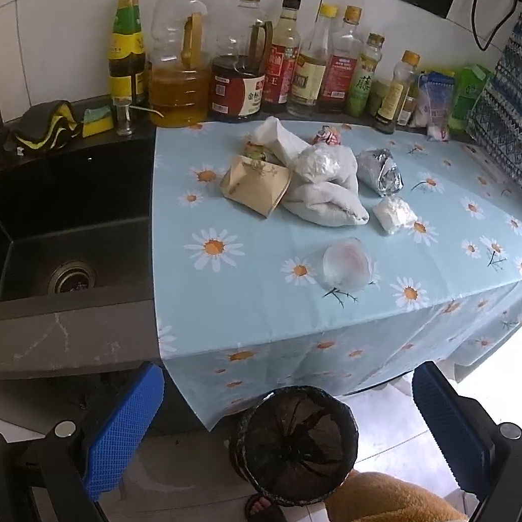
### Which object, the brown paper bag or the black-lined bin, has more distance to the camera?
the black-lined bin

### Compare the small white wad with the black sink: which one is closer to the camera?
the small white wad

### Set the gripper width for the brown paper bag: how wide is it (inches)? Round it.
3 inches

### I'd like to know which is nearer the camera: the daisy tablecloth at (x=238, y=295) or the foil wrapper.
the daisy tablecloth

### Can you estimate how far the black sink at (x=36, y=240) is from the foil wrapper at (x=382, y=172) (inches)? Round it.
28 inches

